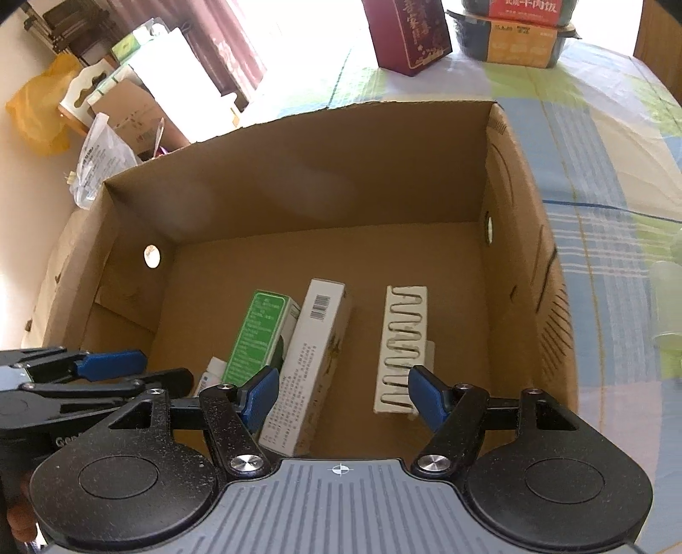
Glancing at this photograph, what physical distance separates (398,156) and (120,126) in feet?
3.599

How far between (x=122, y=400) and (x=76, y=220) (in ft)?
4.740

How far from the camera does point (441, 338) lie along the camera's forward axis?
23.3 cm

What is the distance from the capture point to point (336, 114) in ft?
0.577

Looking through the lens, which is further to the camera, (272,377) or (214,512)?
(272,377)

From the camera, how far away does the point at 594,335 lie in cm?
19.8

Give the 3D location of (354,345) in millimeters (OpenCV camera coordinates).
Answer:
(11, 40, 249)

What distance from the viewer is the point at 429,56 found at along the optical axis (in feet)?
1.145

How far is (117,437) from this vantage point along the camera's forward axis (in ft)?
0.183

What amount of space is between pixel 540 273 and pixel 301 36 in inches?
26.89

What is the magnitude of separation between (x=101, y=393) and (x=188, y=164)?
0.602ft

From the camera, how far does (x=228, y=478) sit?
5.5cm

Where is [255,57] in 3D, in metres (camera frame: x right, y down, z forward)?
(-0.397, -1.113, 1.147)

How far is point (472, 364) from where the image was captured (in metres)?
0.220

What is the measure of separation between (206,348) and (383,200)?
0.209 m

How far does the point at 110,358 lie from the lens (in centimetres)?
18.1

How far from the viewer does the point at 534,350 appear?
0.395ft

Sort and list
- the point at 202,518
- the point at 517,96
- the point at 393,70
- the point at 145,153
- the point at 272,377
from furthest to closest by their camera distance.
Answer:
the point at 145,153
the point at 393,70
the point at 517,96
the point at 272,377
the point at 202,518

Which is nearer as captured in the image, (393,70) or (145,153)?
(393,70)

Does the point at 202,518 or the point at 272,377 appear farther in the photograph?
the point at 272,377

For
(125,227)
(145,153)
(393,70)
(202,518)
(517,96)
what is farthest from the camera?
(145,153)

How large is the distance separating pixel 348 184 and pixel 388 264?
0.075 m

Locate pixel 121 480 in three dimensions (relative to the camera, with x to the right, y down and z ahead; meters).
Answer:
(-0.042, 0.036, 0.043)
